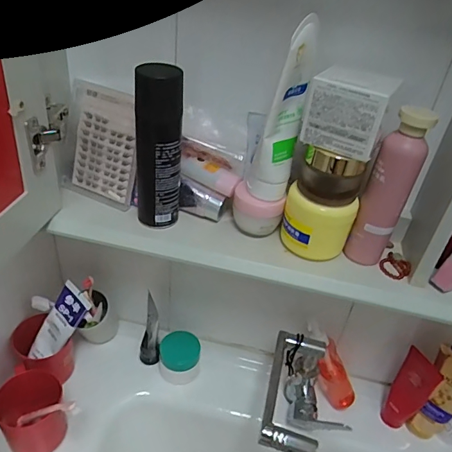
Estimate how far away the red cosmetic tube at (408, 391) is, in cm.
66.0
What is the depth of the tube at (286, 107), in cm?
45.0
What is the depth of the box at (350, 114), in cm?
43.1
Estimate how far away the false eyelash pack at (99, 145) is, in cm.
53.8
